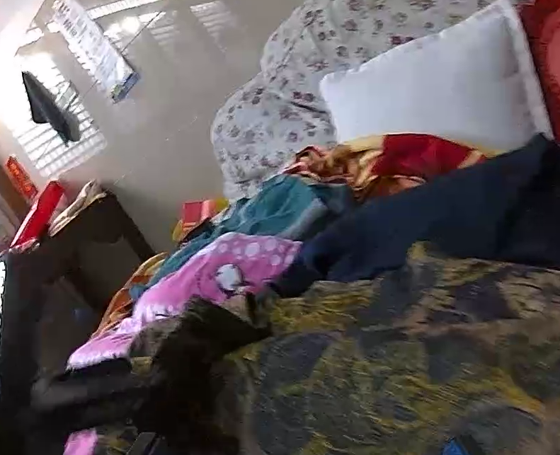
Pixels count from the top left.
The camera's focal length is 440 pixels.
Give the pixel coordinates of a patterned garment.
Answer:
(456, 373)
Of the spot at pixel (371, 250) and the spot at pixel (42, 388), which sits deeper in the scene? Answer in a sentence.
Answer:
The spot at pixel (371, 250) is the more distant one.
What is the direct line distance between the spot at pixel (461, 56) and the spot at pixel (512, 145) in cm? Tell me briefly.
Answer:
Approximately 17 centimetres.
